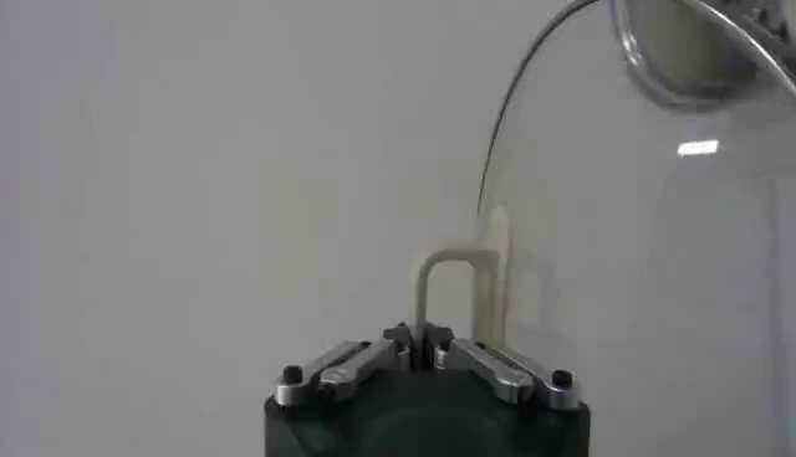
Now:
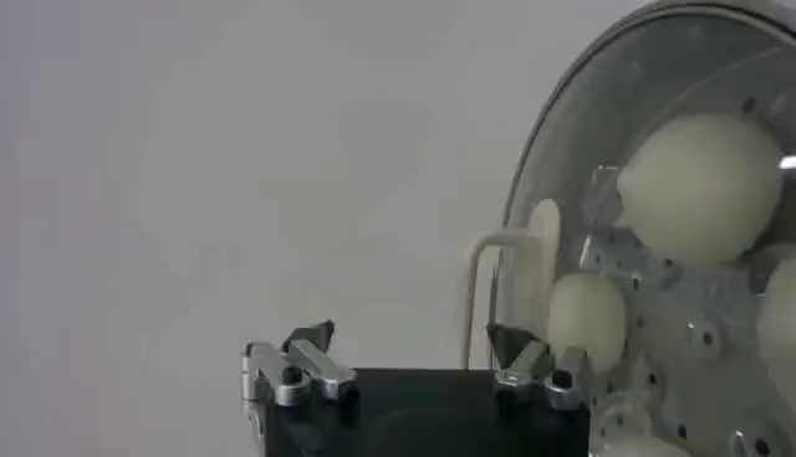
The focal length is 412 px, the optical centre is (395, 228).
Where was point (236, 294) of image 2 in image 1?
[360, 145]
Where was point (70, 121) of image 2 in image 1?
[198, 30]
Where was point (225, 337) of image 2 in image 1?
[358, 188]
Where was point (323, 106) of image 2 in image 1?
out of view
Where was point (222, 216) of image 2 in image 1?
[333, 76]
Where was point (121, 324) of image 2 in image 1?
[267, 197]
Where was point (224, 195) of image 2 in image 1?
[332, 56]
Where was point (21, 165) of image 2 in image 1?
[170, 78]
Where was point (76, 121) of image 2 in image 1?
[202, 28]
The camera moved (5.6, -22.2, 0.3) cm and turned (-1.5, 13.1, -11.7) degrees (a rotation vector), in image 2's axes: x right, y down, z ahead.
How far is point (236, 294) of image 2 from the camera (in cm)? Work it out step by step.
Same point in image 1: (360, 145)
Lens distortion: small
With the camera's turn undone = (360, 145) rotated by (1.5, -13.1, 11.7) degrees = (282, 114)
Parallax in y = 114 - 294 = -180 px
Pixels from centre = 114 - 228 = -114 px
Depth = (focal length * move down - pixels from centre * move ahead) / parallax = (412 * (-22.2) - (-114) * 0.3) / (-180) = (-9146.4 - (-34.2)) / (-180) = -9112.2 / (-180) = 50.6 cm
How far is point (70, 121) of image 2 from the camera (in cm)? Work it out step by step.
Same point in image 1: (198, 30)
Lens distortion: small
With the camera's turn undone = (198, 30) rotated by (1.5, -13.1, 11.7) degrees = (118, -65)
Parallax in y = -65 - 121 = -186 px
Pixels from centre = -65 - 228 = -293 px
Depth = (focal length * move down - pixels from centre * move ahead) / parallax = (412 * (-22.2) - (-293) * 0.3) / (-186) = (-9146.4 - (-87.9)) / (-186) = -9058.5 / (-186) = 48.7 cm
